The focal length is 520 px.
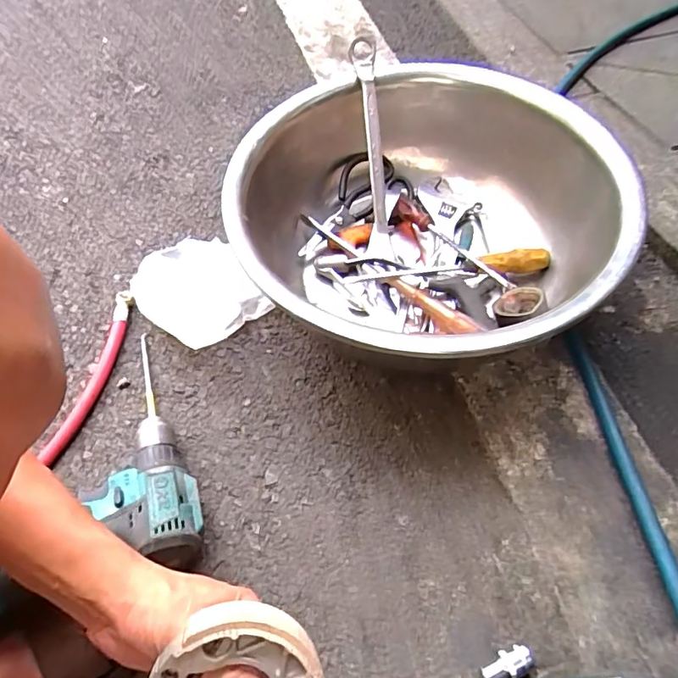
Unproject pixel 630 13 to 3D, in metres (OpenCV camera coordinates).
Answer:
(0.533, -0.593, 0.941)

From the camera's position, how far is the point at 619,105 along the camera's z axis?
81.1 cm

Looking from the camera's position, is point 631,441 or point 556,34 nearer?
point 631,441

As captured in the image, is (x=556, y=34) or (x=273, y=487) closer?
(x=273, y=487)

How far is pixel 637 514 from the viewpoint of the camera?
0.470 meters

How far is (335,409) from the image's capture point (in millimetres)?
553

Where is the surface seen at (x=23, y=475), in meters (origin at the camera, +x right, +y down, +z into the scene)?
(-0.205, 0.089, 0.335)

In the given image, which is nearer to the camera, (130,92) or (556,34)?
(130,92)

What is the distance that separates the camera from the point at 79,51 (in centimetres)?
94.0

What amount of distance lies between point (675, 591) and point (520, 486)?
14.1cm

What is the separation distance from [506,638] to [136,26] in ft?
3.837

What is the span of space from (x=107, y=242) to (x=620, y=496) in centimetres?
67.5

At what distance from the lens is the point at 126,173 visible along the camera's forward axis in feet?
2.531

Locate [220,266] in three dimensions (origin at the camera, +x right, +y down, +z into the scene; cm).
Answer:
(-13.6, -8.3, 59.3)

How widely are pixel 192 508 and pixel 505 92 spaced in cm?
57.9

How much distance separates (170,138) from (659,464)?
2.568 ft

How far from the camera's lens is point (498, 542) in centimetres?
47.4

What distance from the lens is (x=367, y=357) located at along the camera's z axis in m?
0.573

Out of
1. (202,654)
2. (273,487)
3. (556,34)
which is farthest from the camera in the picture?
(556,34)

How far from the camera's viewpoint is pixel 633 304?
0.605 meters

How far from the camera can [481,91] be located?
63.4cm

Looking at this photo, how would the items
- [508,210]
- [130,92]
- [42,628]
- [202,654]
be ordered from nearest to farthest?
[202,654]
[42,628]
[508,210]
[130,92]

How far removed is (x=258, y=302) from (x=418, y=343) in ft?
0.828
